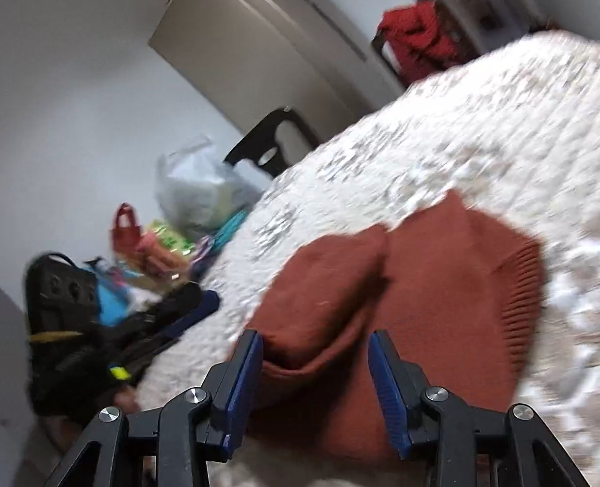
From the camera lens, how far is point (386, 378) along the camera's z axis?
0.088 metres

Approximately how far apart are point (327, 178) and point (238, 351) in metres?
0.481

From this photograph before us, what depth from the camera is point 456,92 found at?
407mm

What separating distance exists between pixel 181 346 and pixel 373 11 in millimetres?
2012

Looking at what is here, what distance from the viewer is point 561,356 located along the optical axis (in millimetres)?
92

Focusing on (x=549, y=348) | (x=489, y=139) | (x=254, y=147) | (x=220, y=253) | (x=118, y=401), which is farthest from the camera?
(x=254, y=147)

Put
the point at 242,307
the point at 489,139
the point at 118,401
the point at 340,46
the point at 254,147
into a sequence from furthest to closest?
the point at 340,46 > the point at 254,147 > the point at 242,307 > the point at 489,139 > the point at 118,401

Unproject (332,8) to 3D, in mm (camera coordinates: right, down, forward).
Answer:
(172, -1424, 1386)

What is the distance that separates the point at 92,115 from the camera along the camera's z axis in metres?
0.947

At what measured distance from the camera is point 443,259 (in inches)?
6.67

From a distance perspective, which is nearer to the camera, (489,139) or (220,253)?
(489,139)

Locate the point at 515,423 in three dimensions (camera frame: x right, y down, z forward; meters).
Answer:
(0.059, 0.049, 0.055)

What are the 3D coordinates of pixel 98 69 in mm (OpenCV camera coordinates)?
(-955, -839, 994)

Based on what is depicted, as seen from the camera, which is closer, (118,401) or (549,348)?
(549,348)

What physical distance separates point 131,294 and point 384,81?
1.502 m

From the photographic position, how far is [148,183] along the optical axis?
41.73 inches

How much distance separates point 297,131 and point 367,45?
102.9 cm

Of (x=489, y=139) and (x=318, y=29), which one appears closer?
(x=489, y=139)

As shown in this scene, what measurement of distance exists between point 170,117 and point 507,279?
4.690ft

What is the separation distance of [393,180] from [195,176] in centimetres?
81.6

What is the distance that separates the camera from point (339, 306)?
18.1 cm

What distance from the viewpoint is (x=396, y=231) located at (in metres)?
0.242

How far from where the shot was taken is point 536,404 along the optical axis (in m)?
0.088
